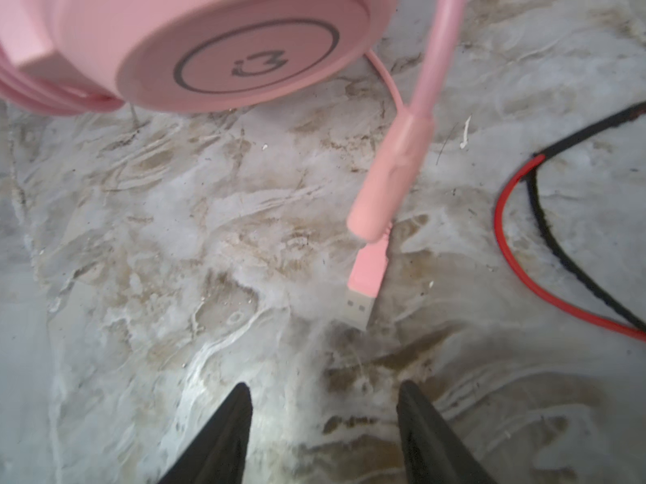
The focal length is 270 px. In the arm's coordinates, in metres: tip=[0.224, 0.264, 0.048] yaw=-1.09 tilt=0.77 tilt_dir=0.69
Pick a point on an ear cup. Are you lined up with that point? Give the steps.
Ear cup: at (221, 54)
Where the gripper would land if it went straight down: (336, 378)
Offset right in the picture ≈ -0.019 m
Offset up in the picture ≈ 0.090 m
Picture right, in the arm's axes = (cos(yaw), sin(yaw)) = (cos(-1.09), sin(-1.09)) = (0.462, -0.887)
Picture up, in the arm's axes = (-sin(yaw), cos(yaw)) = (0.887, 0.462)
Move = offset right × picture right + offset up × picture up = -0.019 × (0.462, -0.887) + 0.090 × (0.887, 0.462) = (0.071, 0.058) m
Target = tip + move = (0.224, 0.264) + (0.071, 0.058) = (0.295, 0.322) m
Distance to move = √(0.071² + 0.058²) = 0.092 m
Lined up (within 0.02 m)? 0.092 ≥ 0.02, so no
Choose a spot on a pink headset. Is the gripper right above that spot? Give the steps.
Pink headset: at (62, 56)
Where the gripper would land if it went straight down: (336, 378)
Offset right in the picture ≈ -0.056 m
Offset up in the picture ≈ 0.083 m
Picture right, in the arm's axes = (cos(yaw), sin(yaw)) = (cos(-1.09), sin(-1.09)) = (0.462, -0.887)
Picture up, in the arm's axes = (-sin(yaw), cos(yaw)) = (0.887, 0.462)
Move = offset right × picture right + offset up × picture up = -0.056 × (0.462, -0.887) + 0.083 × (0.887, 0.462) = (0.048, 0.088) m
Target = tip + move = (0.224, 0.264) + (0.048, 0.088) = (0.272, 0.352) m
Distance to move = √(0.048² + 0.088²) = 0.100 m
Lined up (within 0.02 m)? 0.100 ≥ 0.02, so no
